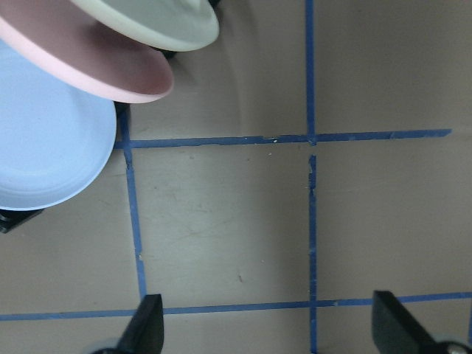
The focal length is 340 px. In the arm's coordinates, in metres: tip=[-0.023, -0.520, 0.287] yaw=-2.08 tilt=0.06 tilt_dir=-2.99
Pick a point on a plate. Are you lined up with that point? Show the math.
Plate: at (57, 130)
Spot straight below the gripper: (239, 184)
Gap right in the image ≈ -0.218 m
Gap up in the image ≈ 0.079 m
Image right, in the arm's axes = (cos(yaw), sin(yaw)) = (cos(-2.08), sin(-2.08)) = (-0.487, -0.873)
Image up, in the arm's axes = (-sin(yaw), cos(yaw)) = (0.873, -0.487)
Move = gap right · image right + gap up · image up = -0.218 · (-0.487, -0.873) + 0.079 · (0.873, -0.487) = (0.175, 0.152) m
Target = tip + move = (-0.023, -0.520) + (0.175, 0.152) = (0.152, -0.368) m
Length of the move = √(0.175² + 0.152²) = 0.232 m
Lined up (within 0.02 m)? 0.232 ≥ 0.02, so no
